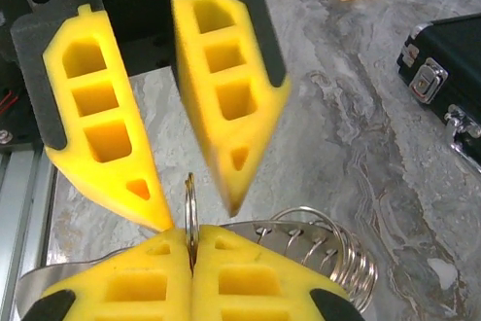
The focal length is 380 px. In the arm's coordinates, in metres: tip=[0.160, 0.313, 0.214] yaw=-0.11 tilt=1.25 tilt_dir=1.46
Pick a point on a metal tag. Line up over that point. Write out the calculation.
Metal tag: at (431, 75)
Going straight down, the gripper lands: below the picture
Offset right in the picture ≈ 0.226 m
Offset up in the picture ≈ 0.228 m
Picture right, in the arm's axes = (cos(yaw), sin(yaw)) = (cos(-0.11), sin(-0.11)) = (0.994, -0.110)
Picture up, in the arm's axes = (-sin(yaw), cos(yaw)) = (0.110, 0.994)
Move = offset right * picture right + offset up * picture up = 0.226 * (0.994, -0.110) + 0.228 * (0.110, 0.994) = (0.250, 0.202) m
New position = tip + move = (0.160, 0.313) + (0.250, 0.202) = (0.410, 0.515) m
Length of the move = sqrt(0.250^2 + 0.202^2) = 0.321 m
Lined up to begin with (within 0.02 m)? 0.321 >= 0.02, so no
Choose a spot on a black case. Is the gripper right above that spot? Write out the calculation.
Black case: at (449, 55)
Going straight down, the gripper lands: below the picture
Offset right in the picture ≈ 0.236 m
Offset up in the picture ≈ 0.232 m
Picture right, in the arm's axes = (cos(yaw), sin(yaw)) = (cos(-0.11), sin(-0.11)) = (0.994, -0.110)
Picture up, in the arm's axes = (-sin(yaw), cos(yaw)) = (0.110, 0.994)
Move = offset right * picture right + offset up * picture up = 0.236 * (0.994, -0.110) + 0.232 * (0.110, 0.994) = (0.260, 0.205) m
New position = tip + move = (0.160, 0.313) + (0.260, 0.205) = (0.420, 0.518) m
Length of the move = sqrt(0.260^2 + 0.205^2) = 0.331 m
Lined up (within 0.02 m)? 0.331 >= 0.02, so no
